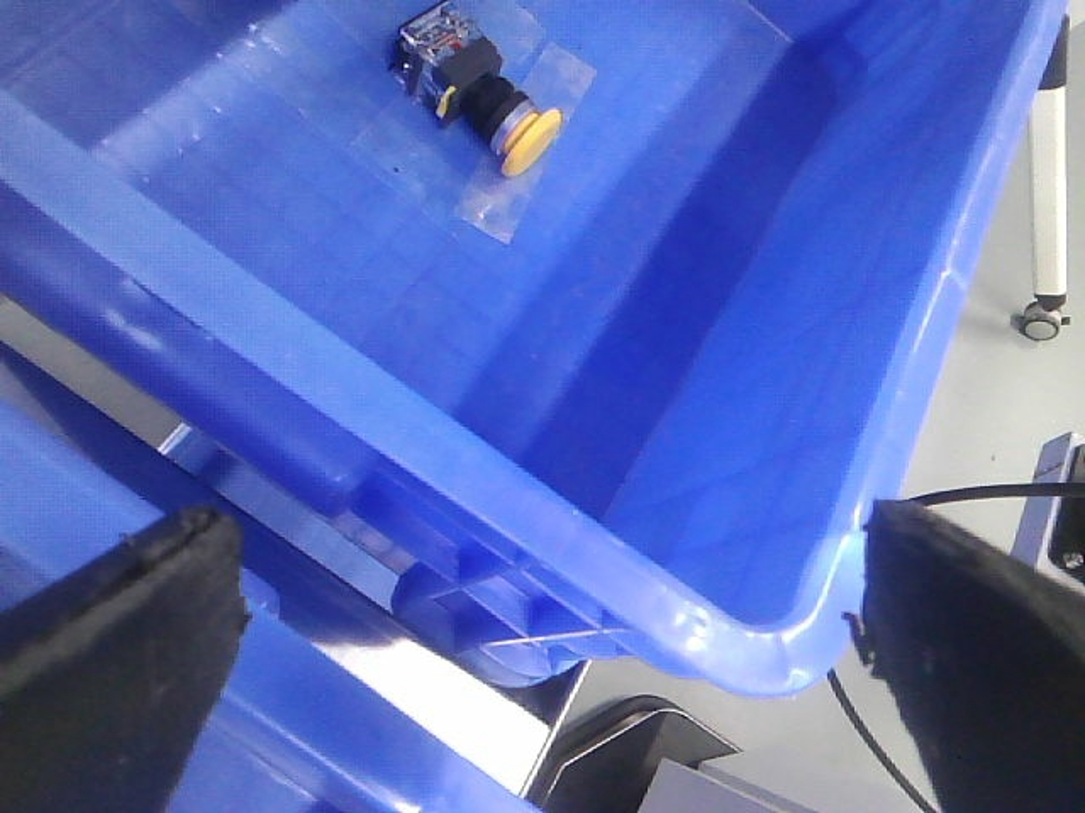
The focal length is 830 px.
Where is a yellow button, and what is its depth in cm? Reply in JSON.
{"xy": [536, 134], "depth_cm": 40.3}
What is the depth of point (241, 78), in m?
0.363
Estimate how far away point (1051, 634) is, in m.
0.069
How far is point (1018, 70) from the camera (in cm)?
30.9
